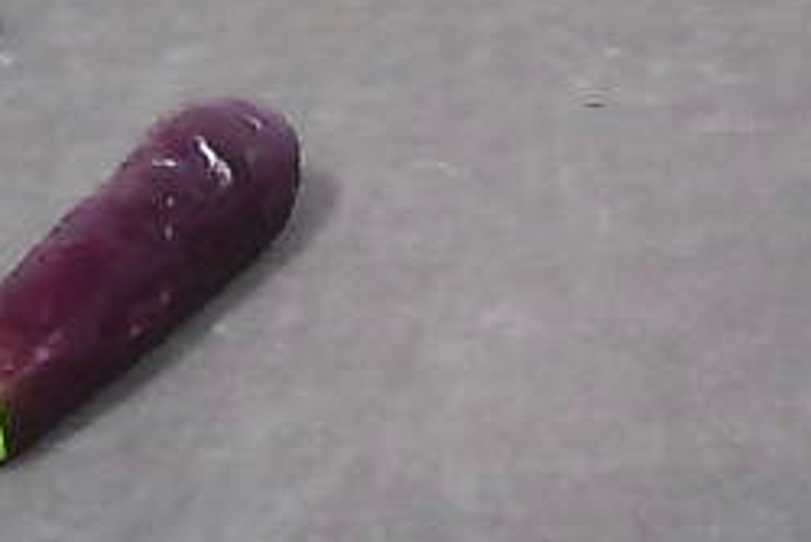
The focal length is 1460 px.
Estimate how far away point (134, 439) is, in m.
0.36
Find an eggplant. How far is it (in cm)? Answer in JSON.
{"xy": [193, 206], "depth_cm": 38.7}
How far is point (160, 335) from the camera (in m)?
0.38
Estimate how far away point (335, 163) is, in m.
0.48
